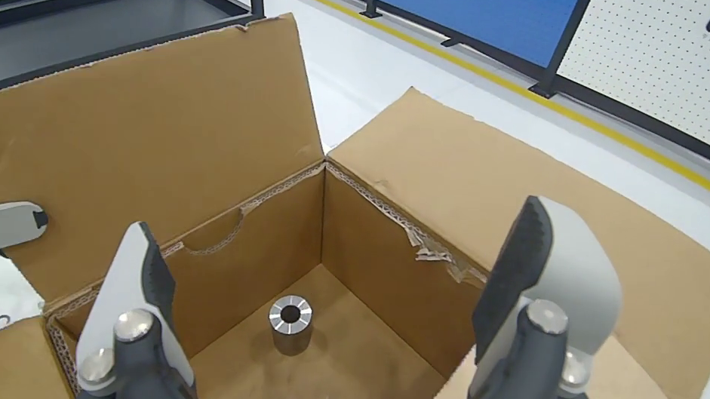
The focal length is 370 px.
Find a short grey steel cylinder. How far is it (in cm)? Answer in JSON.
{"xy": [290, 316], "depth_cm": 35.2}
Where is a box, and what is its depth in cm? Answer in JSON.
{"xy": [387, 230], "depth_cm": 31.2}
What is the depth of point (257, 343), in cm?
36.1
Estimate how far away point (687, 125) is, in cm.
174.3
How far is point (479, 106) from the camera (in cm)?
187.8
